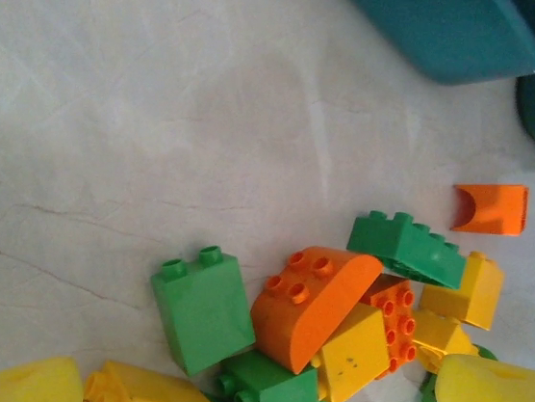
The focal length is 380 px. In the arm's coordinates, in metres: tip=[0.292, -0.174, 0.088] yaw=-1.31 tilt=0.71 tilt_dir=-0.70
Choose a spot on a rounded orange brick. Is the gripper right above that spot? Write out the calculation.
Rounded orange brick: pixel (314, 304)
Going straight down, the gripper lands at: (172, 322)
Error right in the picture ≈ 0.053 m
Error up in the picture ≈ 0.001 m
Picture right, in the arm's axes = (cos(yaw), sin(yaw)) = (cos(-1.31), sin(-1.31)) = (0.258, -0.966)
Picture up, in the arm's axes = (-sin(yaw), cos(yaw)) = (0.966, 0.258)
Move = error right * picture right + error up * picture up = 0.053 * (0.258, -0.966) + 0.001 * (0.966, 0.258) = (0.015, -0.051) m
New position = tip + move = (0.292, -0.174) + (0.015, -0.051) = (0.307, -0.225) m
Distance to move = sqrt(0.015^2 + (-0.051)^2) = 0.053 m
Lined up (within 0.02 m)? 0.053 >= 0.02, so no
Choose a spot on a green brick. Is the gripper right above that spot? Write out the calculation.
Green brick: pixel (204, 308)
Going straight down, the gripper lands at: (172, 322)
Error right in the picture ≈ 0.013 m
Error up in the picture ≈ 0.003 m
Picture right, in the arm's axes = (cos(yaw), sin(yaw)) = (cos(-1.31), sin(-1.31)) = (0.258, -0.966)
Picture up, in the arm's axes = (-sin(yaw), cos(yaw)) = (0.966, 0.258)
Move = error right * picture right + error up * picture up = 0.013 * (0.258, -0.966) + 0.003 * (0.966, 0.258) = (0.006, -0.012) m
New position = tip + move = (0.292, -0.174) + (0.006, -0.012) = (0.298, -0.186) m
Distance to move = sqrt(0.006^2 + (-0.012)^2) = 0.013 m
Lined up (within 0.02 m)? 0.013 < 0.02, so yes
